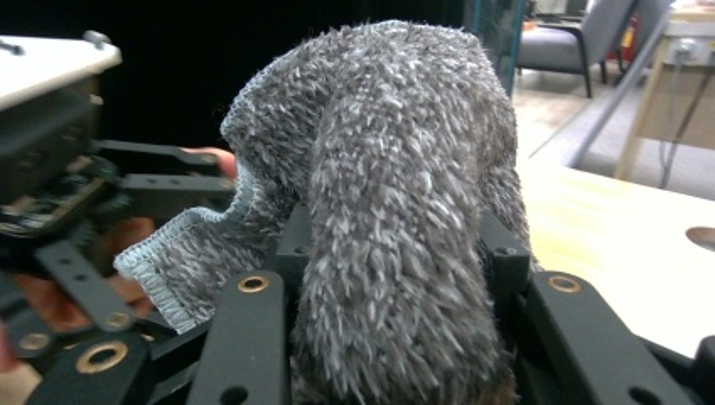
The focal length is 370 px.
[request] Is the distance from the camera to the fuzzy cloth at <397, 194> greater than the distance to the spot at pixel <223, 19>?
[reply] no
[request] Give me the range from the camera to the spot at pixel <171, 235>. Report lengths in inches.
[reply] about 5.0 inches
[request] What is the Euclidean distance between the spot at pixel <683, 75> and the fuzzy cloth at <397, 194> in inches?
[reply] about 62.9 inches
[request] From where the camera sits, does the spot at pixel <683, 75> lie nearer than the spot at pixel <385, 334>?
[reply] no
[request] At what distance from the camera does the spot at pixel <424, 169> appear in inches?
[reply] about 2.8 inches
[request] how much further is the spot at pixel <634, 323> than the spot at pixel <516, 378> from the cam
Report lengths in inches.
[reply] about 8.2 inches
